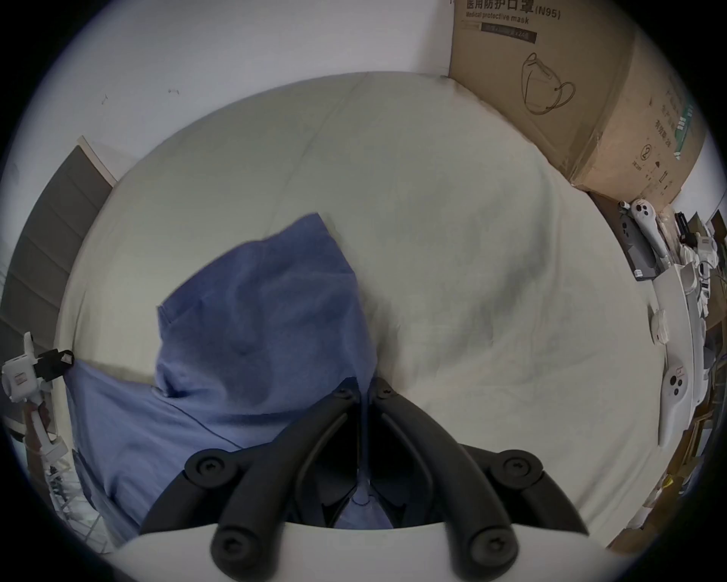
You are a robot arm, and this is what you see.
Distance from camera: which is greater, pixel 514,193 or pixel 194,417? pixel 514,193
Along the viewing direction, how far away is pixel 452,204? No need to be exact. about 17 centimetres
Between pixel 452,204 and pixel 194,417, how far is it? No need to be exact. about 27 centimetres
